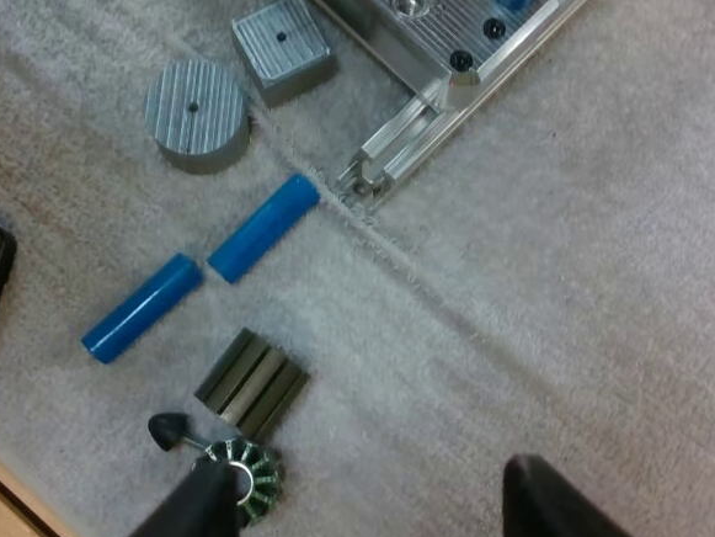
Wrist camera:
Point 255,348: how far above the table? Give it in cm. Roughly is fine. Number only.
4

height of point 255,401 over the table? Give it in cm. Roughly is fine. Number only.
4

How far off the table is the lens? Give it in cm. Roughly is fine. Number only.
38

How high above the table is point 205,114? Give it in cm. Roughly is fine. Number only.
3

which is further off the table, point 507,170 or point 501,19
point 501,19

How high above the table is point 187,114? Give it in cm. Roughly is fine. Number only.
3

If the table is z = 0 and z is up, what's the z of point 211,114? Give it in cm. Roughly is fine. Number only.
3

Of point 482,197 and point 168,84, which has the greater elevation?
point 168,84

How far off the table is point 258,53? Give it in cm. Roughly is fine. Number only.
3

